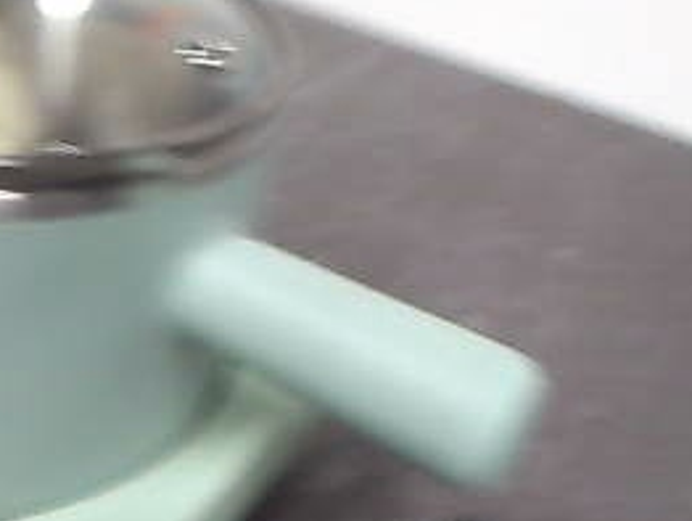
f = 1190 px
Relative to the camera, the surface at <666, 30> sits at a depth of 27.1 inches.
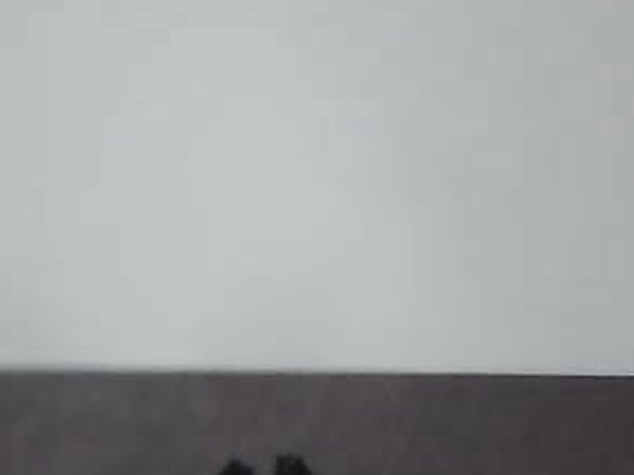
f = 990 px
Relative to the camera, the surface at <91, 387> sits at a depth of 34.5 inches.
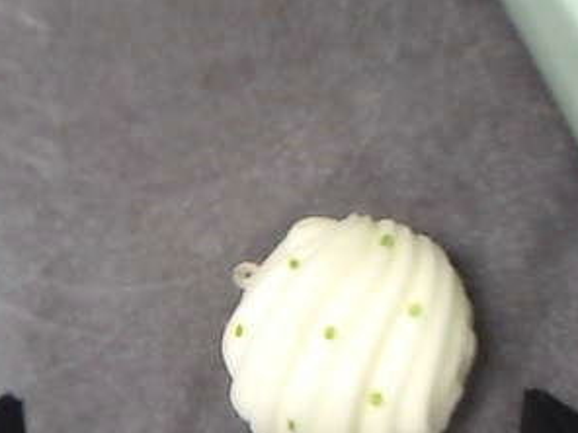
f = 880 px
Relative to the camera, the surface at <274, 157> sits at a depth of 8.8 inches.
